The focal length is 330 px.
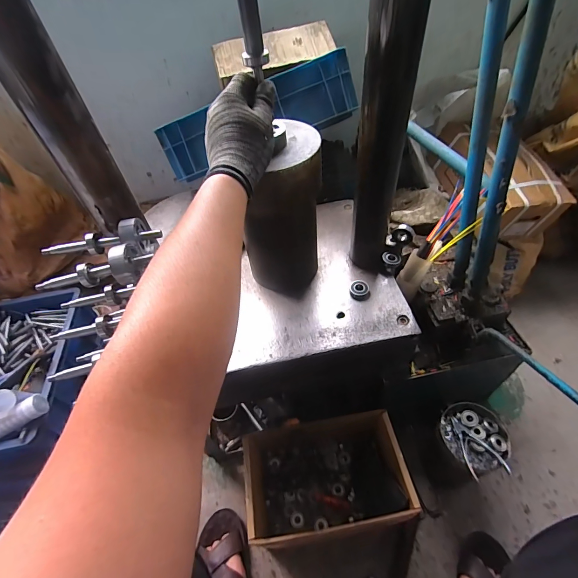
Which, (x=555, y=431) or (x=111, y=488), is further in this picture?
(x=555, y=431)

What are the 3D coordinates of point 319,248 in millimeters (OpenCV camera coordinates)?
(64, -84, 682)

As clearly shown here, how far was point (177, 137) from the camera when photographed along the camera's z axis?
722 millimetres

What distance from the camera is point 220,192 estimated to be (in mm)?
330

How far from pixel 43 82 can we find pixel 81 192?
0.418 feet

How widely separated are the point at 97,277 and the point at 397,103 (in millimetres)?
446

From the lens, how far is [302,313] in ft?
1.918

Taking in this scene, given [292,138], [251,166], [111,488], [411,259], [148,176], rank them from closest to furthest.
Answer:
[111,488]
[251,166]
[292,138]
[411,259]
[148,176]

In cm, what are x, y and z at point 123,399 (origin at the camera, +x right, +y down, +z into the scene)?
(-9.4, 6.3, 18.7)

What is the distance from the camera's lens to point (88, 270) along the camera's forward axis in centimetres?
43.0

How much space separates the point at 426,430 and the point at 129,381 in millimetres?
816

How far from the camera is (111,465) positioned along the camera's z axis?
170 millimetres

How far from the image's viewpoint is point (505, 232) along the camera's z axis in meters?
0.946

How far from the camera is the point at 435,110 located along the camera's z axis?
1.034 meters

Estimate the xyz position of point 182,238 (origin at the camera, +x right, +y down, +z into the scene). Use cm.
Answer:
(-9.1, -4.3, 28.2)

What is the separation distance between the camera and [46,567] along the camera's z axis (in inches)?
5.54

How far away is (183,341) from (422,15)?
41.6cm

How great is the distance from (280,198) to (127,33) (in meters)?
0.714

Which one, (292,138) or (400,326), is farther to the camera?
(400,326)

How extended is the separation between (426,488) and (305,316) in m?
0.551

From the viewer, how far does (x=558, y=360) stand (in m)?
0.957

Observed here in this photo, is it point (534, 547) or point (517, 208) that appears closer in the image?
point (534, 547)

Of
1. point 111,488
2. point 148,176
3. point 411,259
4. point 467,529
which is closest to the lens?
point 111,488
